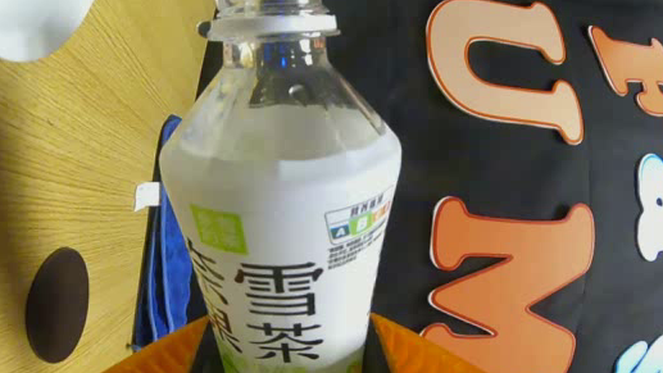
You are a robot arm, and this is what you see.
### What's the z-distance of the surface at [604, 72] from the camera?
A: 156.4 centimeters B: 101.5 centimeters C: 65.8 centimeters D: 42.7 centimeters
C

### closest to cam between the surface at [532, 71] and the surface at [393, 159]?
A: the surface at [532, 71] B: the surface at [393, 159]
B

### Which of the surface at [257, 309] and the surface at [400, 346] is the camera farther from?
A: the surface at [257, 309] B: the surface at [400, 346]
B

### Please report the distance between the lens and the surface at [605, 46].
A: 67.1 centimeters B: 43.3 centimeters
A

### Distance between the surface at [467, 172] and the surface at [605, 46] please
A: 49.8 centimeters B: 455.8 centimeters C: 218.0 centimeters D: 104.2 centimeters
A

### I'm wondering how far the surface at [393, 159] is from the surface at [400, 346].
A: 4.7 centimeters B: 7.7 centimeters
B

### Camera distance of the surface at [467, 172]?
A: 123.7 centimeters B: 56.3 centimeters
B

